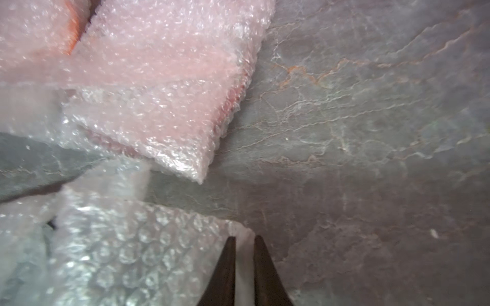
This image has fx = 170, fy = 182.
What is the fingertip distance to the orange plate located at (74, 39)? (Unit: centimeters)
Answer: 22.3 cm
